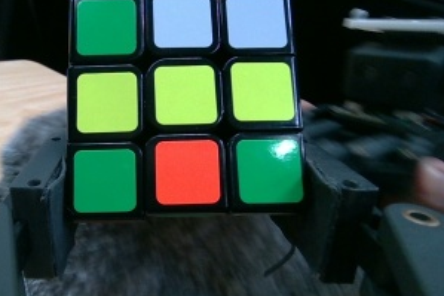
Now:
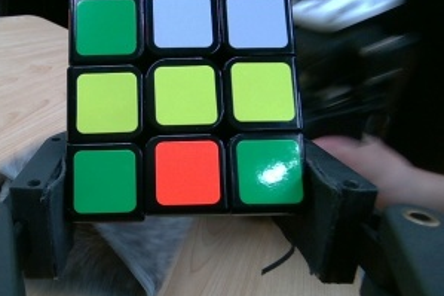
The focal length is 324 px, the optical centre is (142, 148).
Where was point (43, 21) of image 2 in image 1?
[38, 66]
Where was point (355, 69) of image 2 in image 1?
moved
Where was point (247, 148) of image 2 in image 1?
moved
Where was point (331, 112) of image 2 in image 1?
moved
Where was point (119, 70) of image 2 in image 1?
moved
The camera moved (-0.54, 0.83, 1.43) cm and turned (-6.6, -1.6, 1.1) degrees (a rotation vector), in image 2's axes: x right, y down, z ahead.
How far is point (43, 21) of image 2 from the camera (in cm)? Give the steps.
In image 1: (38, 66)
Lens distortion: small
Corrected for the turn = (38, 66) rotated by (6.6, 1.6, -1.1) degrees = (42, 28)
Shift in y = 28 - 21 = 7 px, too small to triangulate
Estimated depth ≈ 60.3 cm
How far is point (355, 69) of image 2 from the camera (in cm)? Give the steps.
In image 1: it moved, so can't triangulate
Estimated depth ≈ 19.4 cm
